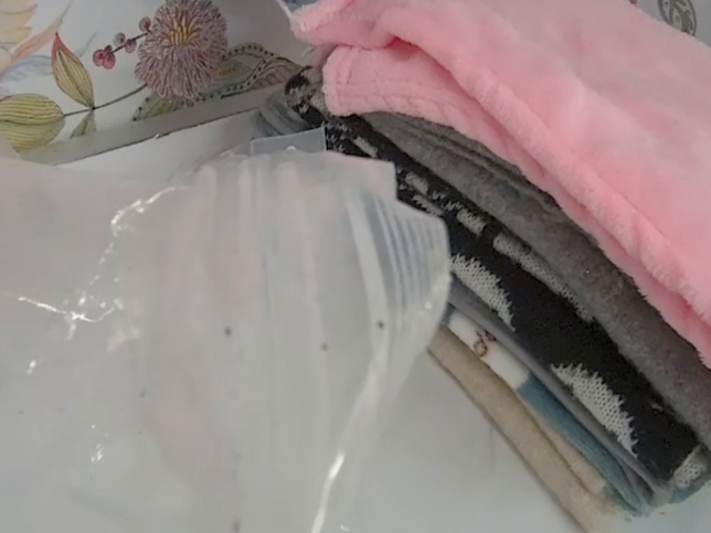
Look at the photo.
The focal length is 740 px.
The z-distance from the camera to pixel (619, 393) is 0.378 m.
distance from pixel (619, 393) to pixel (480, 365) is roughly 0.085 m
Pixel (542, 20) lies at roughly 0.404 m from the camera.
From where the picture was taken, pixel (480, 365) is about 0.442 m away.
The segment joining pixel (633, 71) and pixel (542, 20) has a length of 0.053 m.
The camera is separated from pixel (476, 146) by 0.387 m.
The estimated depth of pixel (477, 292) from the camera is 0.417 m.
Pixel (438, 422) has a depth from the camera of 0.439 m.
